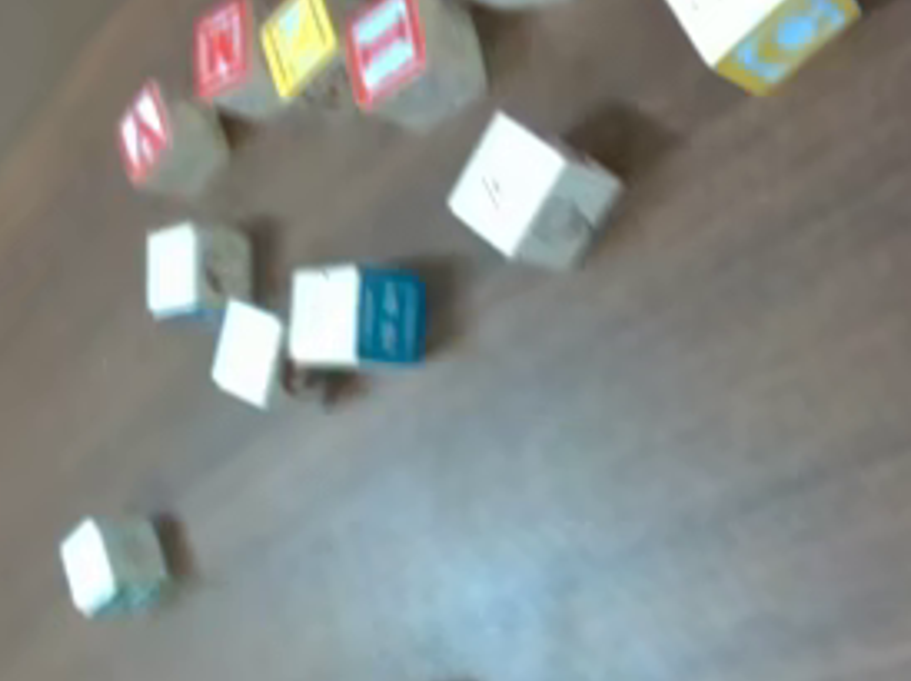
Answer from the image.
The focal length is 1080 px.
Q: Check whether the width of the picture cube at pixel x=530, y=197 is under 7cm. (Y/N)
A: Y
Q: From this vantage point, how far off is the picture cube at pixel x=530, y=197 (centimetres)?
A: 29.5cm
